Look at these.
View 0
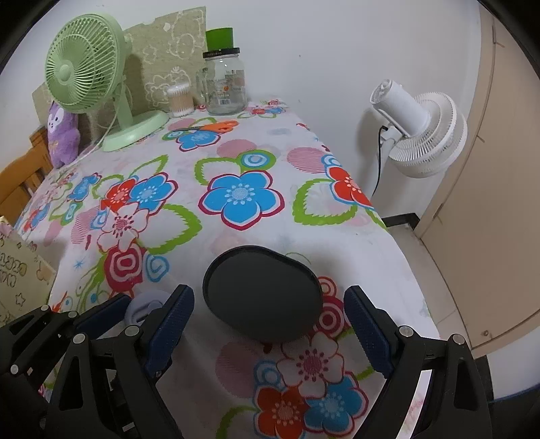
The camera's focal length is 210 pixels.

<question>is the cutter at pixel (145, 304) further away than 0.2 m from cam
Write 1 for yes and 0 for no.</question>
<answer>0</answer>
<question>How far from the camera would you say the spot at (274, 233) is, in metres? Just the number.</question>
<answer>0.167</answer>
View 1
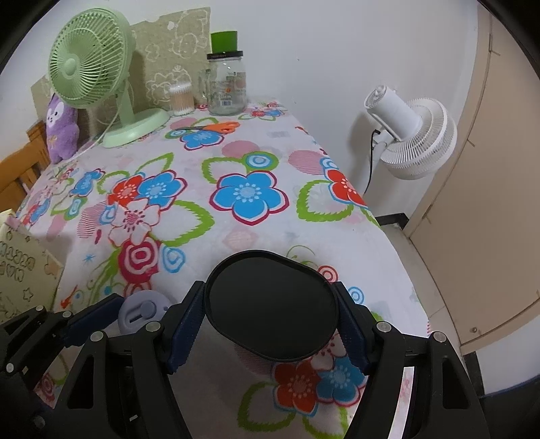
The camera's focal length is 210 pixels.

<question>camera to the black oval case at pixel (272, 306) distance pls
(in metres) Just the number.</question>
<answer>0.104</answer>
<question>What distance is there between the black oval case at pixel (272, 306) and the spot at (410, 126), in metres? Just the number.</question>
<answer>0.583</answer>
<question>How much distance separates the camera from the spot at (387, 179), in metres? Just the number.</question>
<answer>0.855</answer>
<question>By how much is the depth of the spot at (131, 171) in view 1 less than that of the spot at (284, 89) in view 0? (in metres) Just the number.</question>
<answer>0.208</answer>
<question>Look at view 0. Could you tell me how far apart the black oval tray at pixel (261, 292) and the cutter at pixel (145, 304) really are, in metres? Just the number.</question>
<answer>0.081</answer>
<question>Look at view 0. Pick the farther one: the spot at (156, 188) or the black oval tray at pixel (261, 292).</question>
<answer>spot at (156, 188)</answer>
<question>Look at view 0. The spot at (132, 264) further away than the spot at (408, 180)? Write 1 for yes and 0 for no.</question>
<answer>0</answer>
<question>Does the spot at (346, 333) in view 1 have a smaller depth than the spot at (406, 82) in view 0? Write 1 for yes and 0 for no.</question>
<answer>1</answer>
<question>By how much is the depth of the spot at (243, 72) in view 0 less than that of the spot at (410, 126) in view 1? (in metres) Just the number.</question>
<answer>0.087</answer>
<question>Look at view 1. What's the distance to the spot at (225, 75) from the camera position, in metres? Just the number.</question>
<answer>0.312</answer>
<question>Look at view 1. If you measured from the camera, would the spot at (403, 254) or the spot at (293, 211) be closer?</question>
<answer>spot at (293, 211)</answer>
